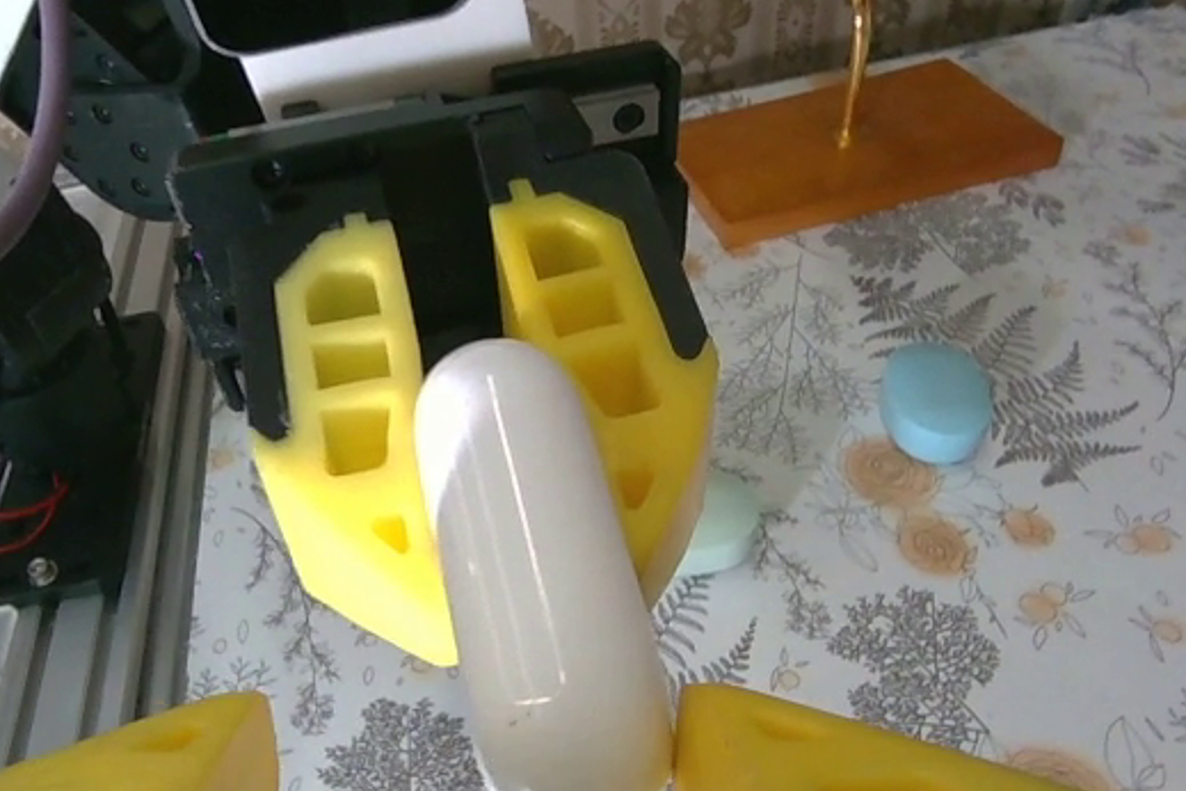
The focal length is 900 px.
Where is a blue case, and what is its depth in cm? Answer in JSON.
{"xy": [933, 405], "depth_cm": 38.8}
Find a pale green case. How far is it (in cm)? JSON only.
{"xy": [732, 526], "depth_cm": 37.5}
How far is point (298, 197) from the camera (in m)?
0.15
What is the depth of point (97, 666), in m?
0.39
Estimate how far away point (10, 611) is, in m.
0.42
